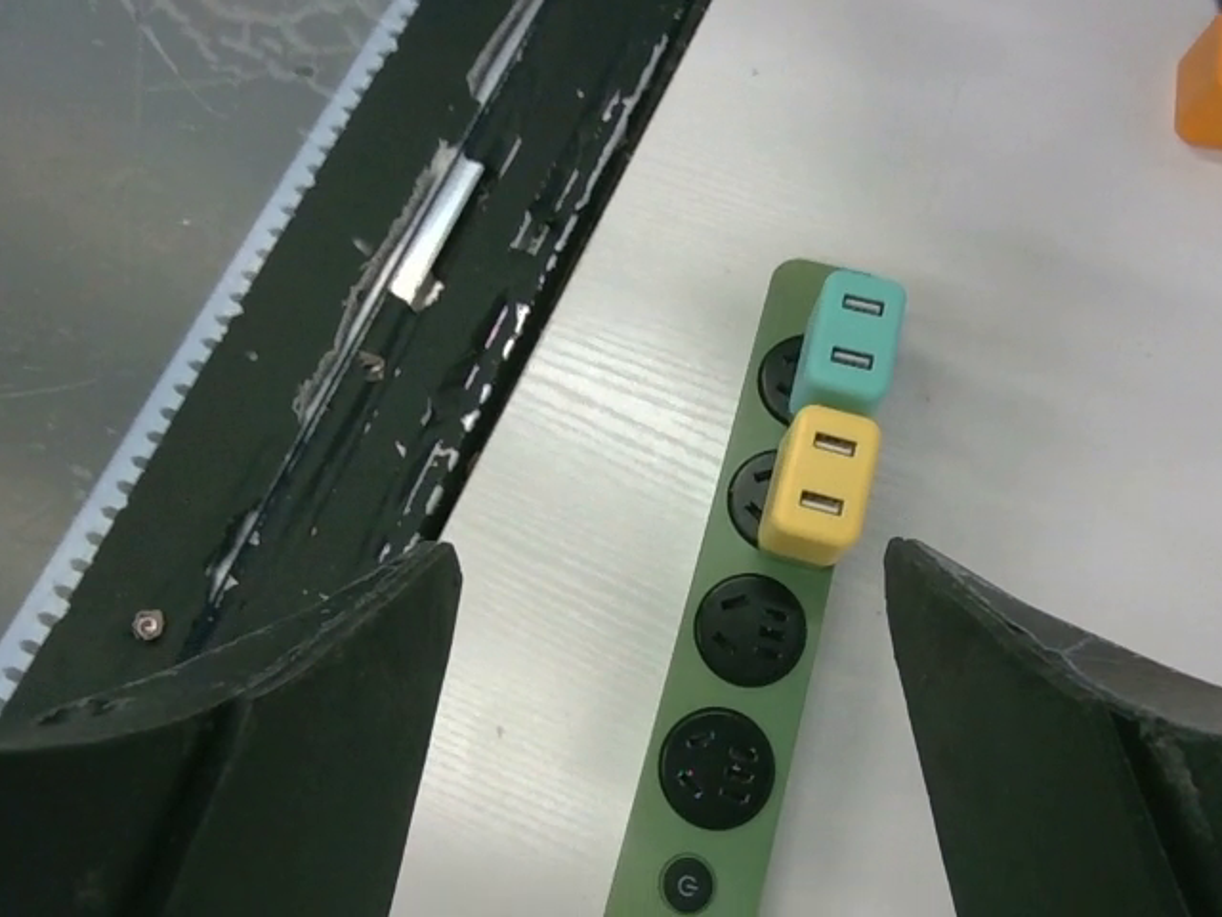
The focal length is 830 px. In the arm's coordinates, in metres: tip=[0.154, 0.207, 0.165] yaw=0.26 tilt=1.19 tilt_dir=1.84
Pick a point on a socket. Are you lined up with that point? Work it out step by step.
Socket: pixel (749, 612)
Going straight down, the gripper lands at: (678, 627)
Offset right in the picture ≈ 0.024 m
Offset up in the picture ≈ 0.004 m
Picture right, in the arm's axes = (cos(yaw), sin(yaw)) = (cos(0.26), sin(0.26)) = (0.966, 0.257)
Picture up, in the arm's axes = (-sin(yaw), cos(yaw)) = (-0.257, 0.966)
Move = offset right × picture right + offset up × picture up = 0.024 × (0.966, 0.257) + 0.004 × (-0.257, 0.966) = (0.022, 0.010) m
Goal = tip + move = (0.154, 0.207) + (0.022, 0.010) = (0.176, 0.217) m
Distance to move = √(0.022² + 0.010²) = 0.024 m
Lined up (within 0.02 m)? 0.024 ≥ 0.02, so no
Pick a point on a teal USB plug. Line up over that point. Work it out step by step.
Teal USB plug: pixel (856, 319)
Going straight down, the gripper lands at: (678, 627)
Offset right in the picture ≈ 0.055 m
Offset up in the picture ≈ 0.085 m
Picture right, in the arm's axes = (cos(yaw), sin(yaw)) = (cos(0.26), sin(0.26)) = (0.966, 0.257)
Picture up, in the arm's axes = (-sin(yaw), cos(yaw)) = (-0.257, 0.966)
Move = offset right × picture right + offset up × picture up = 0.055 × (0.966, 0.257) + 0.085 × (-0.257, 0.966) = (0.031, 0.096) m
Goal = tip + move = (0.154, 0.207) + (0.031, 0.096) = (0.185, 0.303) m
Distance to move = √(0.031² + 0.096²) = 0.101 m
Lined up before the move (within 0.02 m)? 0.101 ≥ 0.02, so no
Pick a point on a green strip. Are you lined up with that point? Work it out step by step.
Green strip: pixel (659, 835)
Going straight down, the gripper lands at: (678, 627)
Offset right in the picture ≈ -0.006 m
Offset up in the picture ≈ -0.065 m
Picture right, in the arm's axes = (cos(yaw), sin(yaw)) = (cos(0.26), sin(0.26)) = (0.966, 0.257)
Picture up, in the arm's axes = (-sin(yaw), cos(yaw)) = (-0.257, 0.966)
Move = offset right × picture right + offset up × picture up = -0.006 × (0.966, 0.257) + (-0.065) × (-0.257, 0.966) = (0.011, -0.064) m
Goal = tip + move = (0.154, 0.207) + (0.011, -0.064) = (0.165, 0.143) m
Distance to move = √(0.011² + (-0.064)²) = 0.065 m
Lined up (within 0.02 m)? 0.065 ≥ 0.02, so no
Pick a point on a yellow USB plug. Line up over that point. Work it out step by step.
Yellow USB plug: pixel (823, 476)
Going straight down, the gripper lands at: (678, 627)
Offset right in the picture ≈ 0.043 m
Offset up in the picture ≈ 0.036 m
Picture right, in the arm's axes = (cos(yaw), sin(yaw)) = (cos(0.26), sin(0.26)) = (0.966, 0.257)
Picture up, in the arm's axes = (-sin(yaw), cos(yaw)) = (-0.257, 0.966)
Move = offset right × picture right + offset up × picture up = 0.043 × (0.966, 0.257) + 0.036 × (-0.257, 0.966) = (0.032, 0.046) m
Goal = tip + move = (0.154, 0.207) + (0.032, 0.046) = (0.186, 0.253) m
Distance to move = √(0.032² + 0.046²) = 0.056 m
Lined up before the move (within 0.02 m)? 0.056 ≥ 0.02, so no
